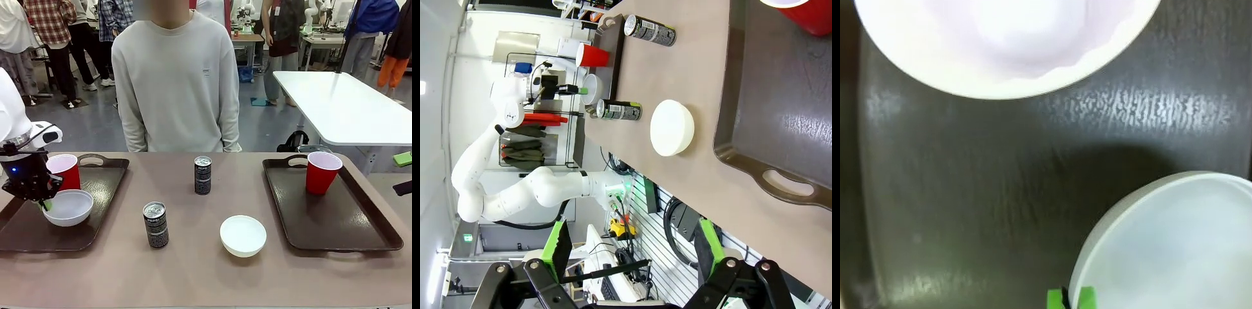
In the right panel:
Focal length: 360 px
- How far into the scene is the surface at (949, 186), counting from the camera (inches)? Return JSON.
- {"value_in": 8.8}
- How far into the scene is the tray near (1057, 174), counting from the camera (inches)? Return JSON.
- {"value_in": 8.6}
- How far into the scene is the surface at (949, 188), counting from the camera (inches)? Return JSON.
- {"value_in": 8.8}
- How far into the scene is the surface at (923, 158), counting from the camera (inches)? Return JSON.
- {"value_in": 8.6}
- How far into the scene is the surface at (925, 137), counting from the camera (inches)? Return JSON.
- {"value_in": 8.5}
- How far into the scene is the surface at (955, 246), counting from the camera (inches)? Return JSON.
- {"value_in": 9.1}
